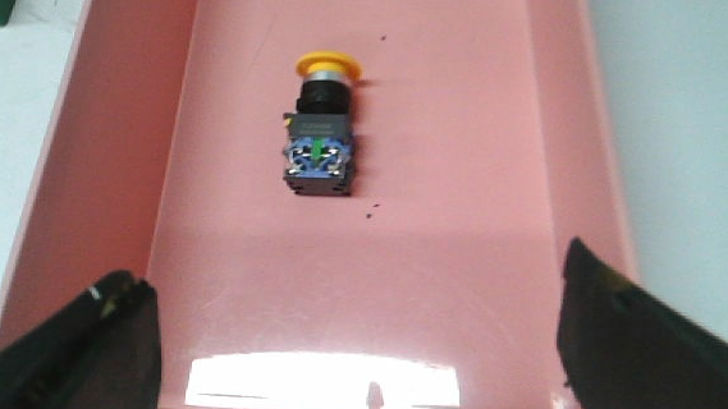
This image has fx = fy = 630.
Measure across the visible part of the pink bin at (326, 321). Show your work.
Actual span ≈ 23.5 cm
Edges: (53, 119), (613, 156)
Span in the image = sqrt((613 - 53)^2 + (156 - 119)^2) = 561 px
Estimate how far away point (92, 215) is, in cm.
30.2
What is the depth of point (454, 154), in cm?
35.7
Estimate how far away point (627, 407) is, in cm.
9.2
